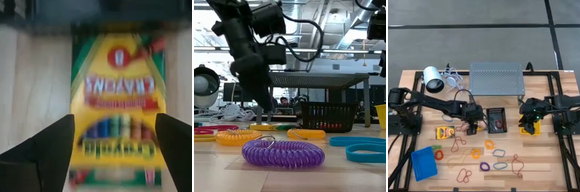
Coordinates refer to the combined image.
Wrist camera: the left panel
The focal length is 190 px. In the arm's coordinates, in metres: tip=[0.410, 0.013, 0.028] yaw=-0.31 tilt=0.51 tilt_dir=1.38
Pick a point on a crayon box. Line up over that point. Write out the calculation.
Crayon box: at (117, 99)
Spot straight below the gripper: (117, 121)
Gap right in the image ≈ 0.001 m
Gap up in the image ≈ 0.016 m
Image right, in the arm's axes = (cos(yaw), sin(yaw)) = (cos(-0.31), sin(-0.31)) = (0.952, -0.305)
Image up, in the arm's axes = (-sin(yaw), cos(yaw)) = (0.305, 0.952)
Move = gap right · image right + gap up · image up = 0.001 · (0.952, -0.305) + 0.016 · (0.305, 0.952) = (0.006, 0.015) m
Target = tip + move = (0.410, 0.013) + (0.006, 0.015) = (0.416, 0.028) m
Distance to move = √(0.006² + 0.015²) = 0.016 m
Already lined up (within 0.02 m)? 0.016 < 0.02, so yes
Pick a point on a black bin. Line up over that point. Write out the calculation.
Black bin: at (59, 6)
Spot straight below the gripper: (117, 121)
Gap right in the image ≈ -0.046 m
Gap up in the image ≈ 0.095 m
Image right, in the arm's axes = (cos(yaw), sin(yaw)) = (cos(-0.31), sin(-0.31)) = (0.952, -0.305)
Image up, in the arm's axes = (-sin(yaw), cos(yaw)) = (0.305, 0.952)
Move = gap right · image right + gap up · image up = -0.046 · (0.952, -0.305) + 0.095 · (0.305, 0.952) = (-0.015, 0.104) m
Target = tip + move = (0.410, 0.013) + (-0.015, 0.104) = (0.395, 0.117) m
Distance to move = √((-0.015)² + 0.104²) = 0.105 m
Already lined up (within 0.02 m)? 0.105 ≥ 0.02, so no
